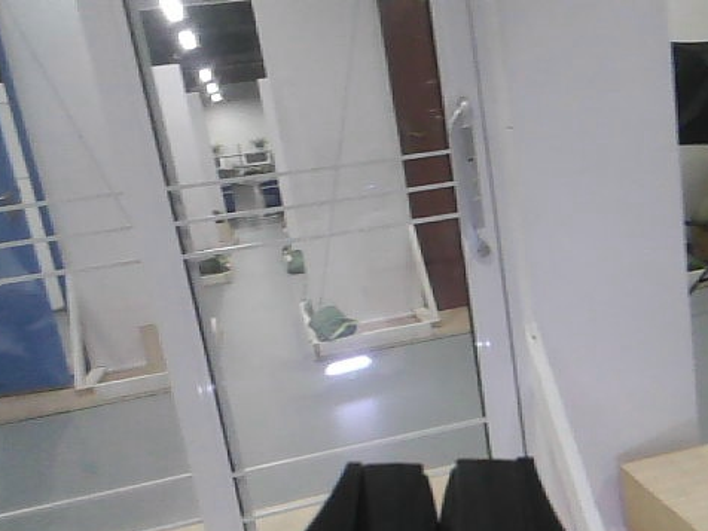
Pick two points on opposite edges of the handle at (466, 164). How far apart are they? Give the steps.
Physical size ≈ 29.9 cm
Edge pixels: (458, 105), (479, 258)
Size in the image = sqrt((479 - 458)^2 + (258 - 105)^2) = 154 px
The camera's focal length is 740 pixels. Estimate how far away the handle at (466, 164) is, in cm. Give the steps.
Distance from the camera = focal length * physical size / size in the image = 740 * 29.9 / 154 = 143.7 cm
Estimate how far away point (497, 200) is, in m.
1.468
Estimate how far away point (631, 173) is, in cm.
155.5
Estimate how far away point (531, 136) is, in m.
1.508
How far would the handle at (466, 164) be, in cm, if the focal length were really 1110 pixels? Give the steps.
Distance from the camera = focal length * physical size / size in the image = 1110 * 29.9 / 154 = 215.5 cm
